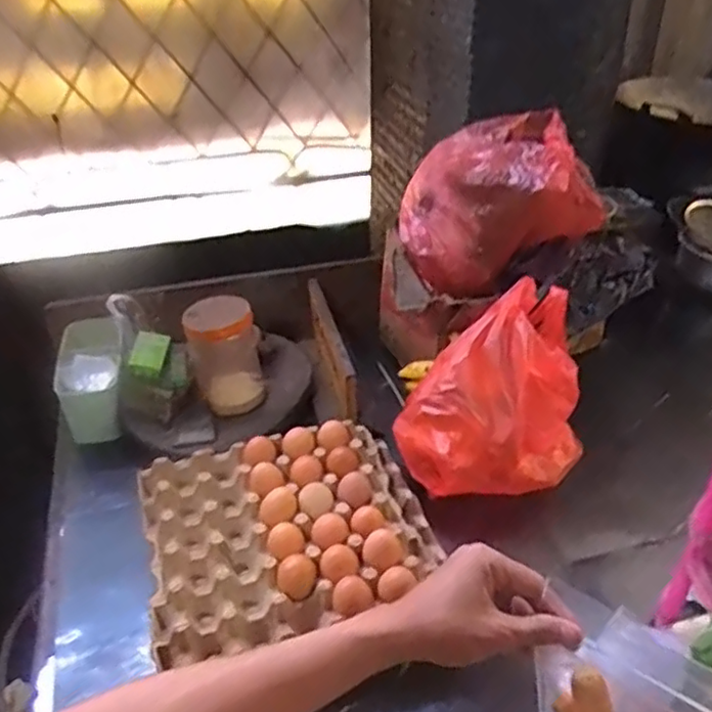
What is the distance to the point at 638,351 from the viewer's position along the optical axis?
132.4 cm

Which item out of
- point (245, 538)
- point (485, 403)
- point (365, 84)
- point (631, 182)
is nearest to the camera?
point (245, 538)

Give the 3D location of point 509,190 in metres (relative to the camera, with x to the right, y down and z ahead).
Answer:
(0.213, -0.228, 0.906)

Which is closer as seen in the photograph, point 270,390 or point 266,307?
point 270,390

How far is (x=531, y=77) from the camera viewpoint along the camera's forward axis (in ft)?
3.922

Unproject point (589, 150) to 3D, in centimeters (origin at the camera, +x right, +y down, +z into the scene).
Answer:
(50.1, -44.0, 140.7)

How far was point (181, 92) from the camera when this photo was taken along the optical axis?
1516mm

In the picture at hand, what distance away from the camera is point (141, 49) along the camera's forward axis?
1.437m

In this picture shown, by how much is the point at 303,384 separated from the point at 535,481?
0.358 metres

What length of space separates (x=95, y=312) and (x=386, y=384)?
0.487 meters

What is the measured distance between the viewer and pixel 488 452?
824 millimetres

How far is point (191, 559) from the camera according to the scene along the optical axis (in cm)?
73.7

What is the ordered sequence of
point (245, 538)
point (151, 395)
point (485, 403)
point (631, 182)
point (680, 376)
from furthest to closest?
point (631, 182), point (680, 376), point (151, 395), point (485, 403), point (245, 538)

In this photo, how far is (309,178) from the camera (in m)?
1.745

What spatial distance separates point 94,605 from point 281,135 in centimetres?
120.3

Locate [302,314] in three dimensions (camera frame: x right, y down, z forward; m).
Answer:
(-0.099, -0.076, 1.206)

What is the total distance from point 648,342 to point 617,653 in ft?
2.718

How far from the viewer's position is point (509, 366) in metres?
0.833

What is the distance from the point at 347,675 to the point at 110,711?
0.148m

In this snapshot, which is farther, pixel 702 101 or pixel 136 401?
pixel 702 101

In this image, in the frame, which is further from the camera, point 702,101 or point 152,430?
point 702,101

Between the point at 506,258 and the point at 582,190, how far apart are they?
14.0 centimetres

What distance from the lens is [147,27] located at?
55.68 inches
